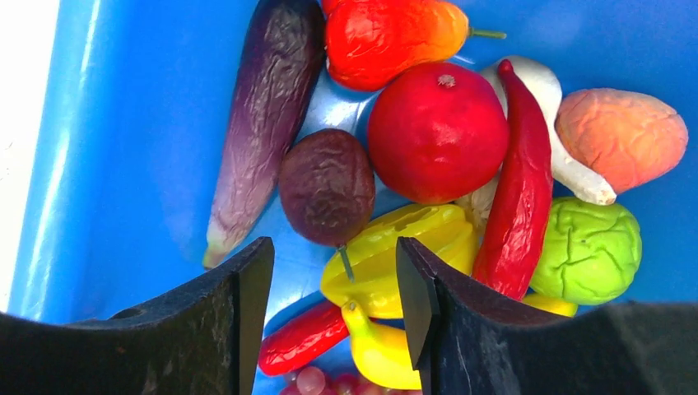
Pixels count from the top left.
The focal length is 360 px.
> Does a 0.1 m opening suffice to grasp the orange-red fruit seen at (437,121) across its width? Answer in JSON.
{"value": true}
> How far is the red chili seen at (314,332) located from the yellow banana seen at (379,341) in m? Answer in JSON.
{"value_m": 0.041}
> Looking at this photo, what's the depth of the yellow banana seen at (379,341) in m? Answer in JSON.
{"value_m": 0.209}
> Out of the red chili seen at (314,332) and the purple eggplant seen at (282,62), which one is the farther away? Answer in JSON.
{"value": "red chili"}
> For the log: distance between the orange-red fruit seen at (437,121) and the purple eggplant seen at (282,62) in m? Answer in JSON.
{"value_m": 0.083}
